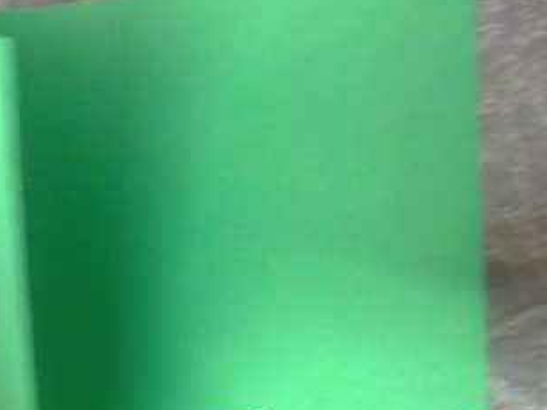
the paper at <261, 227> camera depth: 13.1 cm
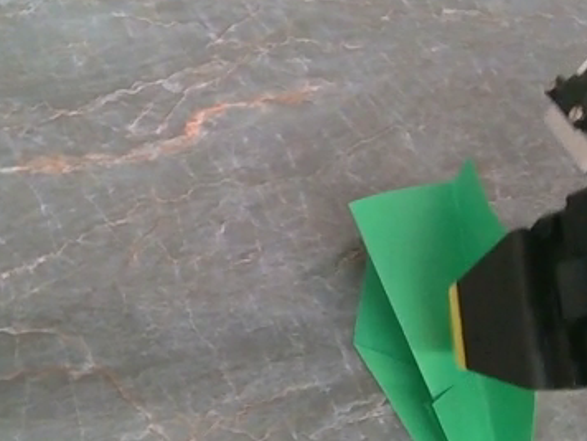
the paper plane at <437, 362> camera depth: 29.6 cm
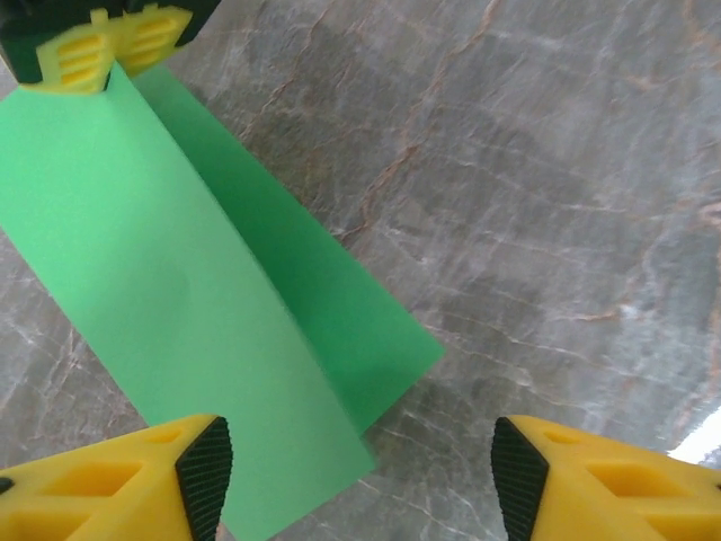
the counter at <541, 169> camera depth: 13.6 cm
